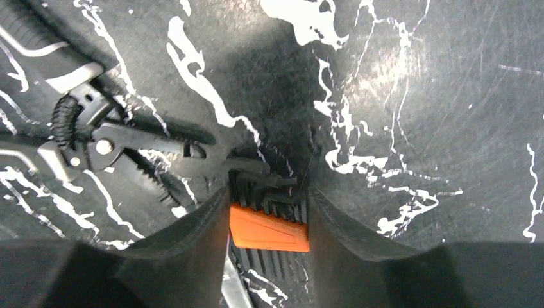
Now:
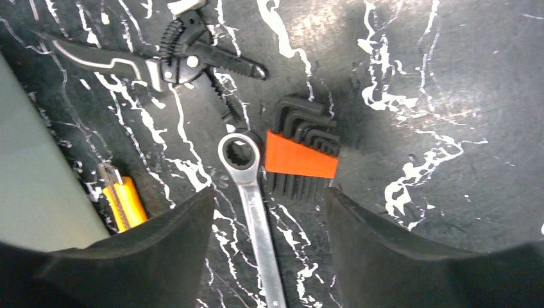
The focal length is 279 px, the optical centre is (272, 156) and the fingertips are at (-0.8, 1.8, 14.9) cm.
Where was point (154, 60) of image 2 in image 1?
[50, 146]
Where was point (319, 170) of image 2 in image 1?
[288, 243]
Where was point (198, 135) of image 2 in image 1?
[135, 216]
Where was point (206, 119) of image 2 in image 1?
[142, 199]
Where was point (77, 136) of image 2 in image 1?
out of view
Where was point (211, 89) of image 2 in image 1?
[138, 172]
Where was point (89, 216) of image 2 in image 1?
out of view
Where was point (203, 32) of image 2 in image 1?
[110, 109]
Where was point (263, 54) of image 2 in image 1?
[196, 125]
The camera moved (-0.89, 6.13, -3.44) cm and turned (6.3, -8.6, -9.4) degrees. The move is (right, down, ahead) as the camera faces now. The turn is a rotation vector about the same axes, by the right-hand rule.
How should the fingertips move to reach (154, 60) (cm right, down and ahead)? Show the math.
Match in image 1: (50, 146)
Lens distortion: small
Corrected for the turn = (50, 146) rotated by (-6.3, 8.6, 9.4) degrees = (114, 147)
Disparity in y = 147 − 60 = 87 px
Pixels from centre = 147 − 156 = -9 px
Depth = (focal length × move down − pixels from centre × move ahead) / disparity = (279 × 6.13 − (-9) × (-3.44)) / 87 = (1710.27 − 30.96) / 87 = 1679.31 / 87 = 19.3 cm
Right of the camera = (x − centre x) × depth / focal length = (154 − 272) × 19.3 / 279 = -8.2 cm
Down from the camera = (y − centre y) × depth / focal length = (60 − 156) × 19.3 / 279 = -6.6 cm
From the fingertips = (right, down, depth) − fingertips = (-8.2, -6.6, 19.3) − (-0.8, 1.8, 14.9) = (-7.4, -8.4, 4.4) cm
If I closed now, would that point be between the fingertips? no
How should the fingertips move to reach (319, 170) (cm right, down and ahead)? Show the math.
Match in image 1: (288, 243)
Lens distortion: small
Corrected for the turn = (288, 243) rotated by (-6.3, 8.6, 9.4) degrees = (314, 285)
Disparity in y = 285 − 170 = 115 px
Pixels from centre = 285 − 156 = 129 px
Depth = (focal length × move down − pixels from centre × move ahead) / disparity = (279 × 6.13 − 129 × (-3.44)) / 115 = (1710.27 − (-443.76)) / 115 = 2154.03 / 115 = 18.7 cm
Right of the camera = (x − centre x) × depth / focal length = (319 − 272) × 18.7 / 279 = 3.2 cm
Down from the camera = (y − centre y) × depth / focal length = (170 − 156) × 18.7 / 279 = 0.9 cm
From the fingertips = (right, down, depth) − fingertips = (3.2, 0.9, 18.7) − (-0.8, 1.8, 14.9) = (4.0, -0.9, 3.8) cm
If I closed now, would that point be between the fingertips? no
